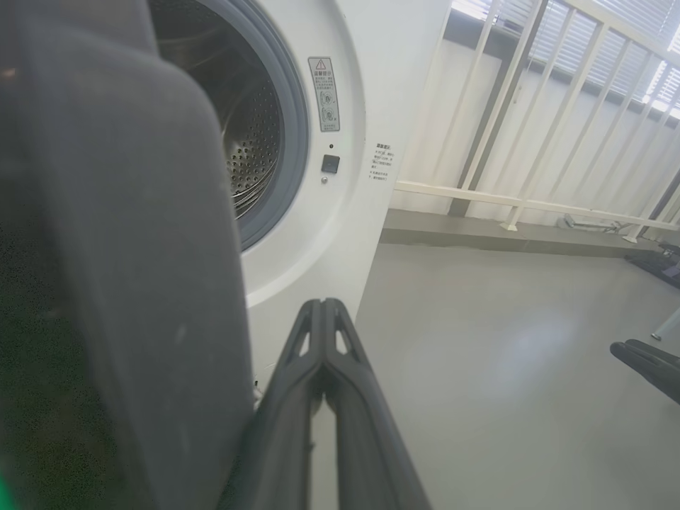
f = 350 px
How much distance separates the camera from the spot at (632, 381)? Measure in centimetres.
94.5 centimetres.
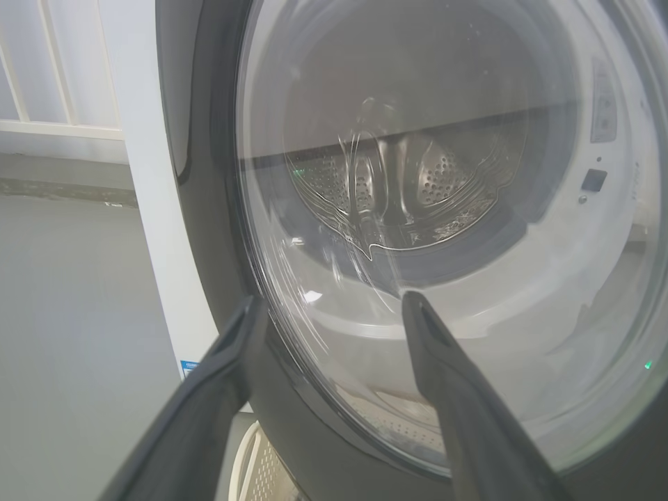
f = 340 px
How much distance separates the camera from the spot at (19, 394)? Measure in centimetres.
56.9 centimetres.
